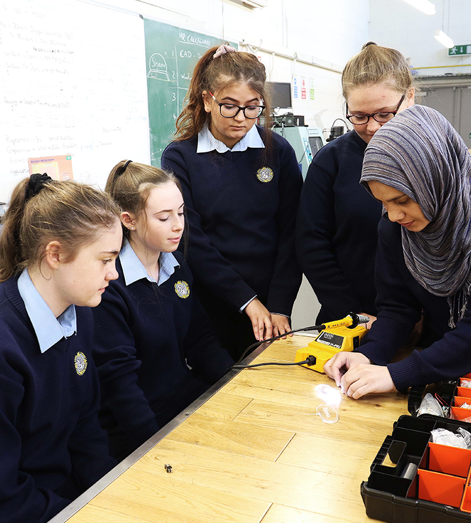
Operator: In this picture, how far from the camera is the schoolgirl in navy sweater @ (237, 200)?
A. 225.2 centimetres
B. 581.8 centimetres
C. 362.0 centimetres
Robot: A.
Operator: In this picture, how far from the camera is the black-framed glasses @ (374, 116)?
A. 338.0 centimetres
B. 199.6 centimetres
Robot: B.
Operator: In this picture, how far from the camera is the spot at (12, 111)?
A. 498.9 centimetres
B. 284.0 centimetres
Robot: B.
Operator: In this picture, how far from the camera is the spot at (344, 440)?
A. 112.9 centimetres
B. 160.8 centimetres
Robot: B.
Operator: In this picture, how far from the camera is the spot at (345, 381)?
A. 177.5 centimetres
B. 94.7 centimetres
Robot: A.
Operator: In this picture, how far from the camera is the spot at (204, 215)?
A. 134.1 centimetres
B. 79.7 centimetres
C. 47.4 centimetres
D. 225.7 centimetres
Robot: D.
